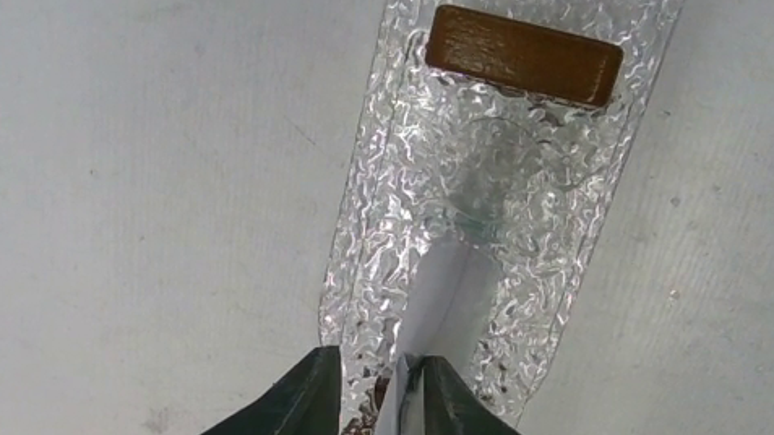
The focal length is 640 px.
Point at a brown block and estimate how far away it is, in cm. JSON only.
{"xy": [513, 54], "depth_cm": 19.4}
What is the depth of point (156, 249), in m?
0.327
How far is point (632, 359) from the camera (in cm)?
30.4
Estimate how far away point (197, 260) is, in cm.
32.5
